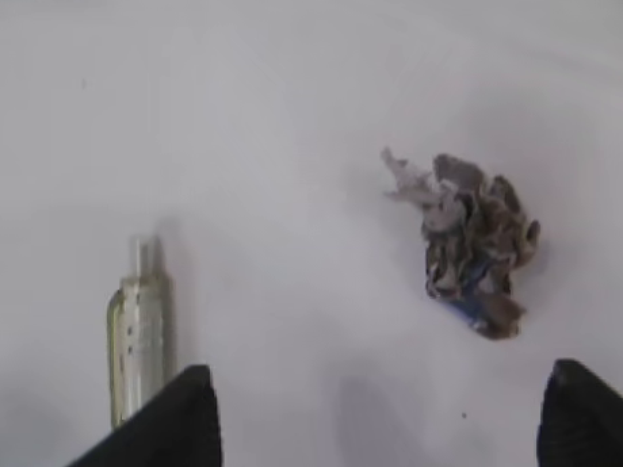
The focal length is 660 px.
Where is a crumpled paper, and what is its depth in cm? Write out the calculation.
Location: (473, 240)
Edge pixels: (442, 154), (513, 334)
Size in the image = sqrt((513 - 442)^2 + (334 - 154)^2) = 193 px
Physical size: about 5.0 cm
Distance = focal length * physical size / size in the image = 660 * 5.0 / 193 = 17.1 cm
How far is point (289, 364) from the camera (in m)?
0.182
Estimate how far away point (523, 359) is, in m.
0.176
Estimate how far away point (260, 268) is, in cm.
18.2
